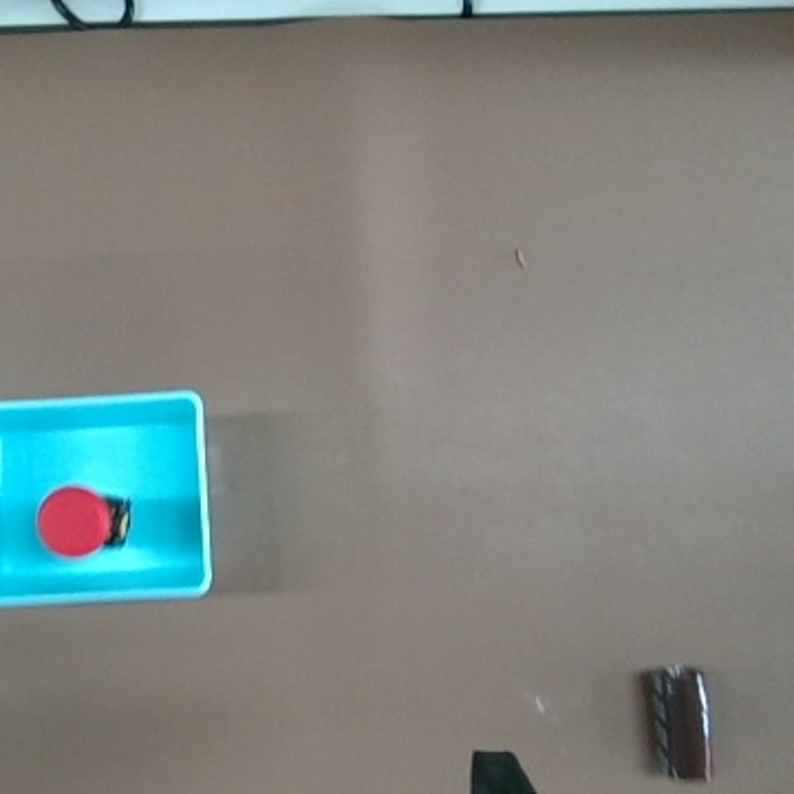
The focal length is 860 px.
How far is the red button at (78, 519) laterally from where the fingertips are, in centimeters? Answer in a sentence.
To line the gripper up with the red button at (78, 519), it needs to move 9.5cm left.

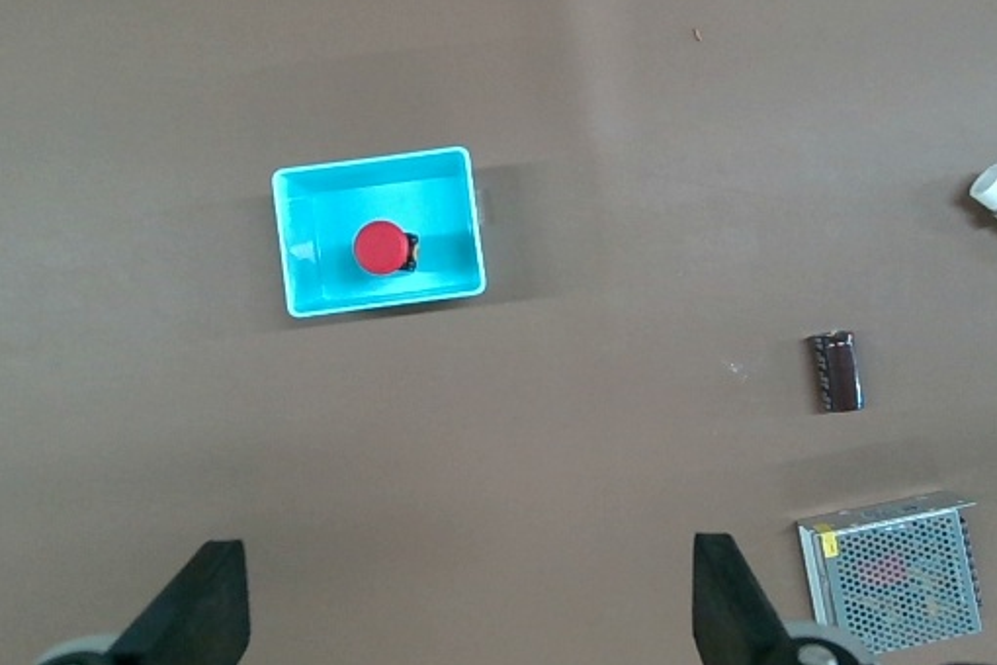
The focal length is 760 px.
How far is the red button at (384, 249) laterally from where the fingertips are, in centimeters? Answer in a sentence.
To line the gripper up with the red button at (384, 249), it needs to move 8.8cm left.

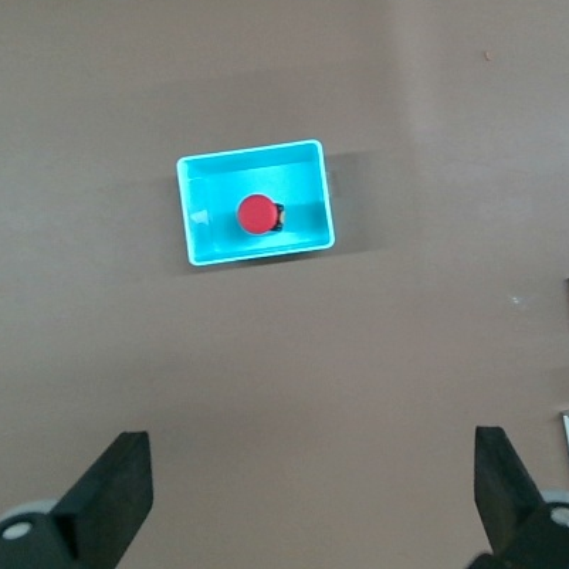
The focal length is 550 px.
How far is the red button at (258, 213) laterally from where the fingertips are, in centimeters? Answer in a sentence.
To line the gripper up with the red button at (258, 213), it needs to move 7.9cm left.

